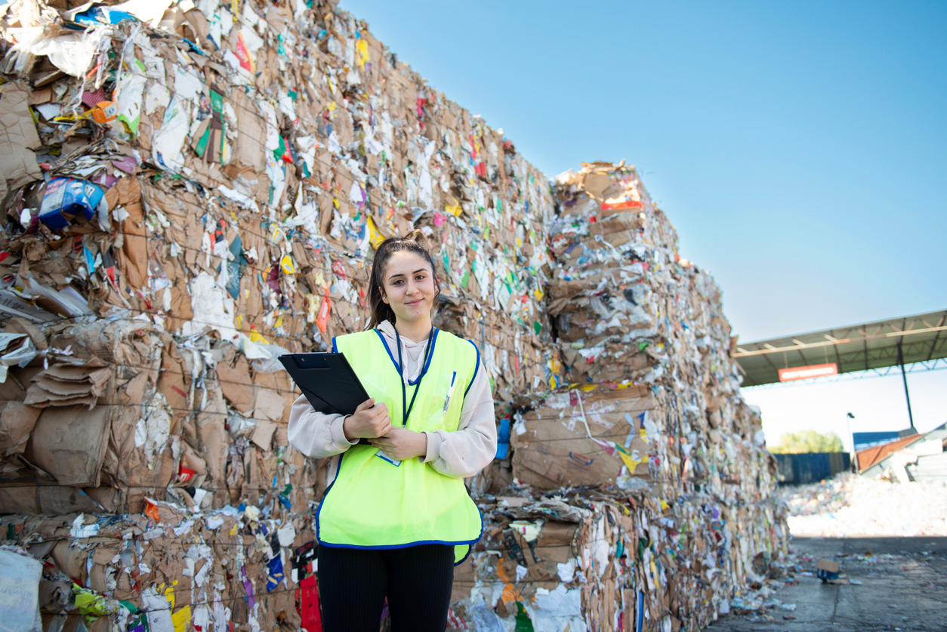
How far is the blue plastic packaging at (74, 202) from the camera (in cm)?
197.4
